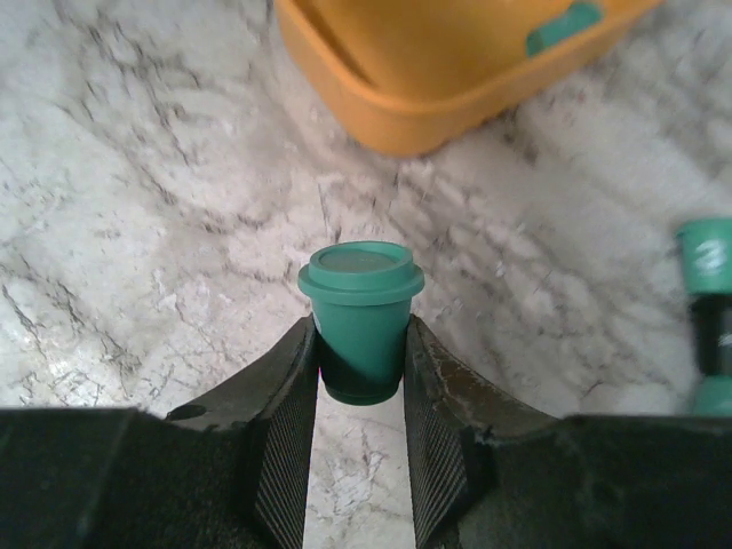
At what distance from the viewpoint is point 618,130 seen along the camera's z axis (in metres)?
0.303

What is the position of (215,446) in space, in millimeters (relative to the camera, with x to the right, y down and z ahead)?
(-11, 12, 33)

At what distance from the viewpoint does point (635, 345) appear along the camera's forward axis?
0.847 ft

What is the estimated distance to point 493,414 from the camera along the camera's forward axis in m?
0.070

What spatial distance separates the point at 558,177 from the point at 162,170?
0.244 m

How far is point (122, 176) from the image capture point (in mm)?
258

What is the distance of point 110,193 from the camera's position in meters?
0.254

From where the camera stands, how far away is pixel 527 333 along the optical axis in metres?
0.254

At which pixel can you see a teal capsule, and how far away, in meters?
(360, 309), 0.116 meters

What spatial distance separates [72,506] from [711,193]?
370 mm

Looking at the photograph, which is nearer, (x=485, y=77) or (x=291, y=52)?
(x=291, y=52)

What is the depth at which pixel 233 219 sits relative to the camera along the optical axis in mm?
257

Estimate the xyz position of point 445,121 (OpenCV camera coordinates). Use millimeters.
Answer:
(41, -82, 236)

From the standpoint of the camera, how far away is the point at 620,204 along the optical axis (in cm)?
28.6

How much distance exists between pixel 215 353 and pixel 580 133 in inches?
10.58

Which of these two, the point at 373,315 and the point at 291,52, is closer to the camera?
the point at 373,315

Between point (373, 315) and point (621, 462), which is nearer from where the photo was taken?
point (621, 462)

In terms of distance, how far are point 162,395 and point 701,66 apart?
0.422m
